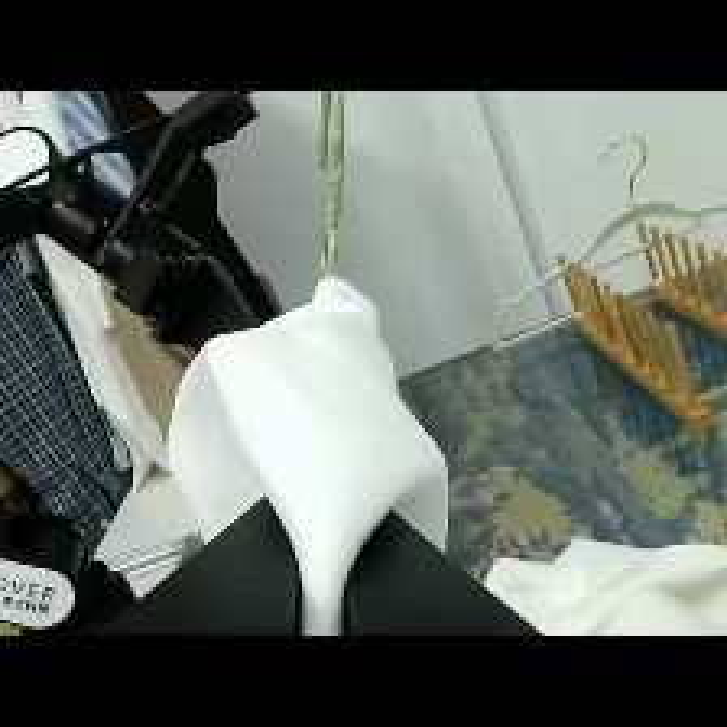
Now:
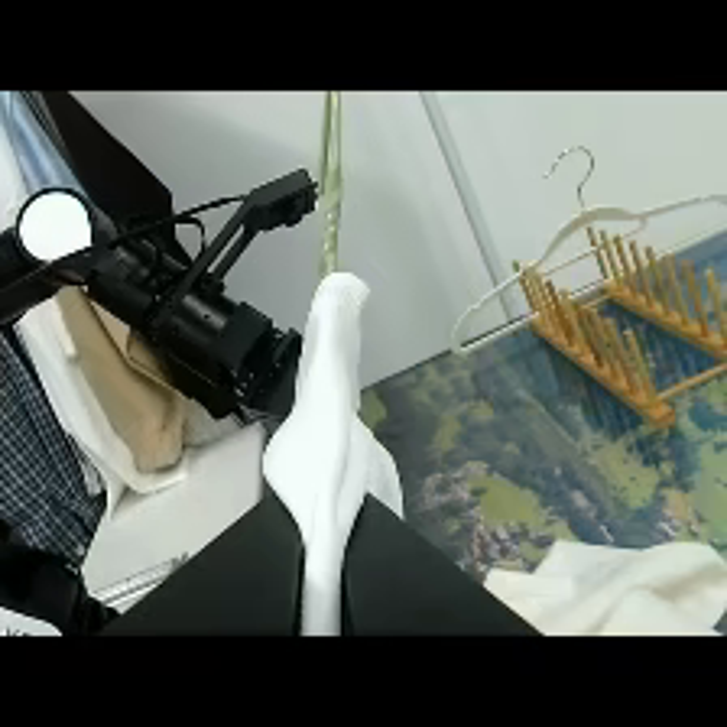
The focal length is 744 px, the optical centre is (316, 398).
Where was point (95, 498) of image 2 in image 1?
[122, 472]
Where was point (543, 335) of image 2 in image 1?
[585, 334]
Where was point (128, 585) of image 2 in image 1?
[145, 561]
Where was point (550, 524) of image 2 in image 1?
[572, 531]
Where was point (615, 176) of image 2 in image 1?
[674, 172]
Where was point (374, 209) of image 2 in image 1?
[419, 196]
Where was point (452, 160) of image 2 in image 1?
[502, 148]
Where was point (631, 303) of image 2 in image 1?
[679, 304]
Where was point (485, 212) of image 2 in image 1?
[533, 204]
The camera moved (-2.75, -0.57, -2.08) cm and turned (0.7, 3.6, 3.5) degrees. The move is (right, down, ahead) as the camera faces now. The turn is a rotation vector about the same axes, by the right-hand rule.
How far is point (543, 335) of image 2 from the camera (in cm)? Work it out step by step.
Same point in image 1: (585, 334)
Lens distortion: small
Corrected for the turn = (585, 334) rotated by (-0.7, -3.6, -3.5) degrees = (529, 330)
Disparity in x = 529 - 543 = -14 px
Pixels from centre = 529 - 316 = 213 px
Depth = (focal length × move right - pixels from centre × move ahead) / disparity = (744 × (-2.75) - 213 × (-2.08)) / (-14) = (-2046 - (-443.04)) / (-14) = -1602.96 / (-14) = 114.5 cm
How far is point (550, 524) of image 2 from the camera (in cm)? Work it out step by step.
Same point in image 1: (572, 531)
Lens distortion: small
Corrected for the turn = (572, 531) rotated by (-0.7, -3.6, -3.5) degrees = (529, 523)
Disparity in x = 529 - 550 = -21 px
Pixels from centre = 529 - 316 = 213 px
Depth = (focal length × move right - pixels from centre × move ahead) / disparity = (744 × (-2.75) - 213 × (-2.08)) / (-21) = (-2046 - (-443.04)) / (-21) = -1602.96 / (-21) = 76.3 cm
